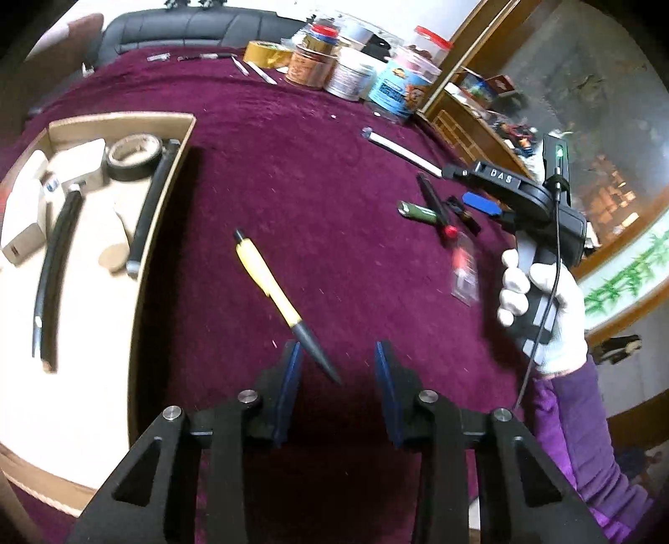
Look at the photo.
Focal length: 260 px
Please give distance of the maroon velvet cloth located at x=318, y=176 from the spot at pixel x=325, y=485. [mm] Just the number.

278

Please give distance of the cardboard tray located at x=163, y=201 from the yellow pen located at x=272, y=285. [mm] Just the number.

97

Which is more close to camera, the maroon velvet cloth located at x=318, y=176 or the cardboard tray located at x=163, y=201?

cardboard tray

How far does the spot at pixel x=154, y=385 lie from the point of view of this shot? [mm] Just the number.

112

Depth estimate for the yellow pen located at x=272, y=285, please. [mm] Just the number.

174

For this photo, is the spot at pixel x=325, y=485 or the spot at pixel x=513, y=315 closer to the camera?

spot at pixel x=325, y=485

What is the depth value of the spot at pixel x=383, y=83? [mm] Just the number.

386

